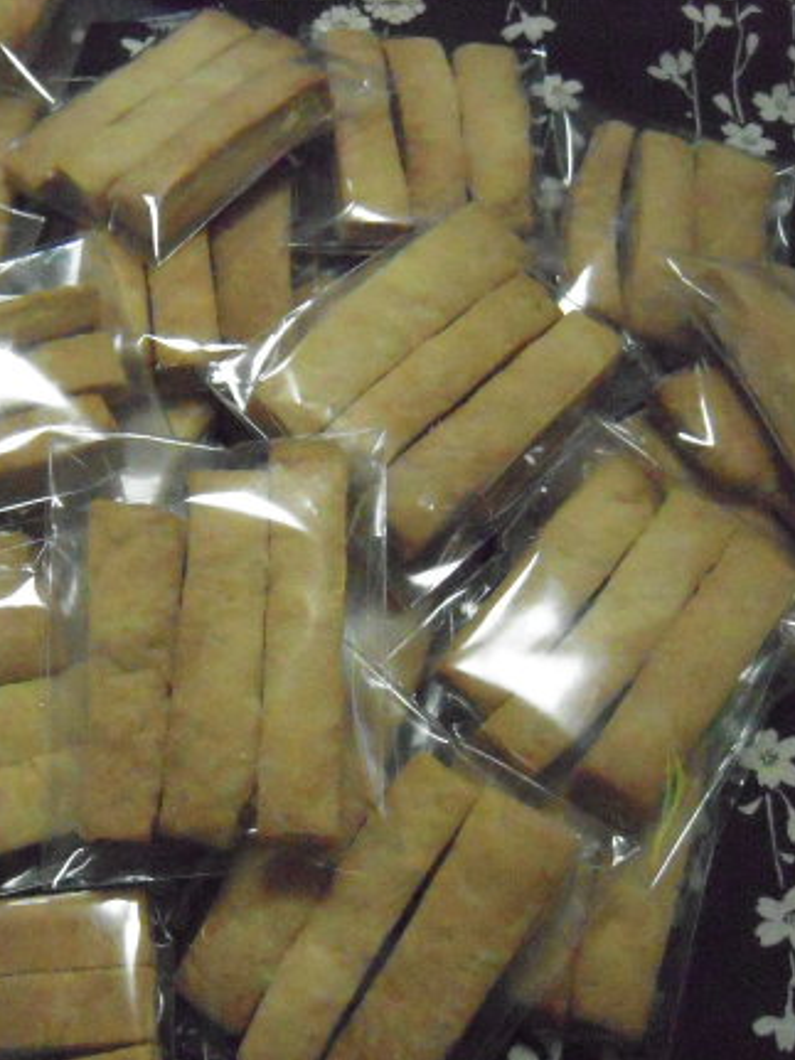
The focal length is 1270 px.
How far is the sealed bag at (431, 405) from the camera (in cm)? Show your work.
Opposite edges: (270, 435), (499, 219)
Actual span ≈ 11.3 cm
Span in pixels = √((499 − 270)² + (435 − 219)²) = 315 px
Depth = focal length × actual span ÷ span in pixels = 1270 × 11.3 ÷ 315 = 45.6 cm
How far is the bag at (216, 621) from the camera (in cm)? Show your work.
Opposite edges: (278, 443), (278, 847)
Actual span ≈ 12.8 cm
Span in pixels = 847 − 443 = 404 px
Depth = focal length × actual span ÷ span in pixels = 1270 × 12.8 ÷ 404 = 40.2 cm
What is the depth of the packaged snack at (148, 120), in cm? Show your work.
Opposite edges: (66, 217), (296, 40)
Actual span ≈ 11.7 cm
Span in pixels = √((296 − 66)² + (217 − 40)²) = 290 px
Depth = focal length × actual span ÷ span in pixels = 1270 × 11.7 ÷ 290 = 51.2 cm
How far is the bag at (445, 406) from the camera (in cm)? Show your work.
Opposite edges: (267, 435), (491, 212)
Actual span ≈ 11.4 cm
Span in pixels = √((491 − 267)² + (435 − 212)²) = 316 px
Depth = focal length × actual span ÷ span in pixels = 1270 × 11.4 ÷ 316 = 45.8 cm
